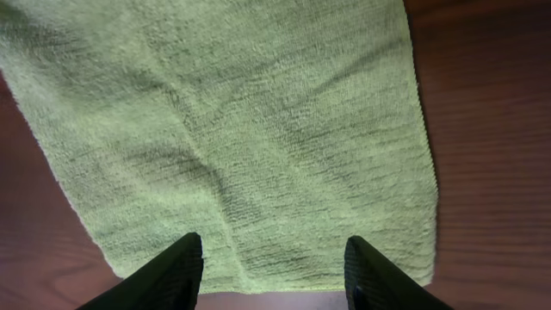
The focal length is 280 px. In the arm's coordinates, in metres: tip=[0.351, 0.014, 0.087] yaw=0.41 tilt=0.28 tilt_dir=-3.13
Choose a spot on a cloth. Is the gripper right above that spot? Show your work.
Cloth: at (222, 113)
Going straight down, the gripper lands at: (311, 161)
Offset right in the picture: about -0.063 m
Offset up in the picture: about 0.028 m
Picture right, in the arm's axes = (cos(yaw), sin(yaw)) = (cos(0.41), sin(0.41)) = (0.917, 0.399)
Picture up, in the arm's axes = (-sin(yaw), cos(yaw)) = (-0.399, 0.917)
Move = offset right * picture right + offset up * picture up = -0.063 * (0.917, 0.399) + 0.028 * (-0.399, 0.917) = (-0.069, 0.001) m
New position = tip + move = (0.351, 0.014) + (-0.069, 0.001) = (0.282, 0.015) m
Distance to move = sqrt((-0.069)^2 + 0.001^2) = 0.069 m
Lined up (within 0.02 m)? 0.069 >= 0.02, so no
